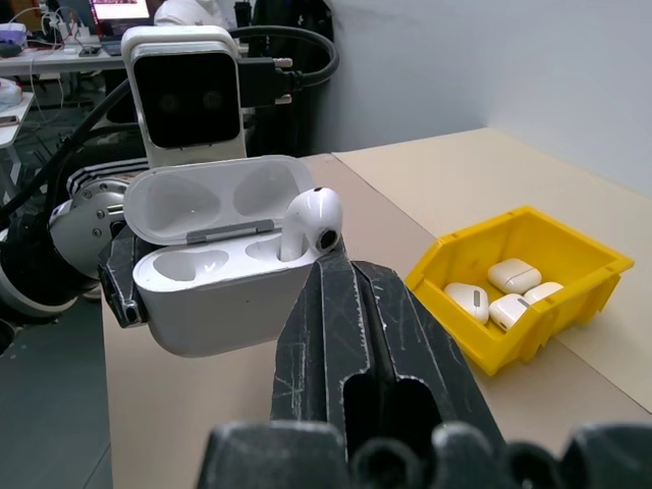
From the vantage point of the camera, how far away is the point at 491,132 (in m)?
0.831

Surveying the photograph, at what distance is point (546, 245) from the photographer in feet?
1.328

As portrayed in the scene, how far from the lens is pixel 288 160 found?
127 millimetres

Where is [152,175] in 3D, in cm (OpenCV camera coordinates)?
(-4.8, -1.9, 11.4)

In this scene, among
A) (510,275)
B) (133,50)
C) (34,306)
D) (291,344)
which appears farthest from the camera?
(510,275)

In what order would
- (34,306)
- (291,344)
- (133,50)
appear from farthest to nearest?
(34,306)
(133,50)
(291,344)

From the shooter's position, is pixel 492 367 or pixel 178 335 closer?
pixel 178 335

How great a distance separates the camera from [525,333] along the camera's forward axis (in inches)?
11.68

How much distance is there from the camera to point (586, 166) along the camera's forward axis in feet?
2.154

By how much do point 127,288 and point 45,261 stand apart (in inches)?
6.71

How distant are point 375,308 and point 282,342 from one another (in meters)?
0.018

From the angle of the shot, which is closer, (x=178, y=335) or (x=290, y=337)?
(x=290, y=337)

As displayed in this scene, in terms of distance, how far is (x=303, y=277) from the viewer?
113mm

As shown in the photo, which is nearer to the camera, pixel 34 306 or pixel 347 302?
pixel 347 302

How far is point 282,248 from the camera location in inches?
4.63

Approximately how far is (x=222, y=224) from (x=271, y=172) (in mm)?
22

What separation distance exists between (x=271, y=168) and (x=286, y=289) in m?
0.039

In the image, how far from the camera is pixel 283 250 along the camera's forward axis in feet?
0.384

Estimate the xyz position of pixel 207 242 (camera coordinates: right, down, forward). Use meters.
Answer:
(-0.034, 0.000, 0.120)

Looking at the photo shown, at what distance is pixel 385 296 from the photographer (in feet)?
0.242

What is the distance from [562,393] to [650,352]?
0.100 meters

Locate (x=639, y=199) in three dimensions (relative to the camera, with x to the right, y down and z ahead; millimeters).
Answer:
(473, -64, 590)

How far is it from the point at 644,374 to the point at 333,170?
481 millimetres
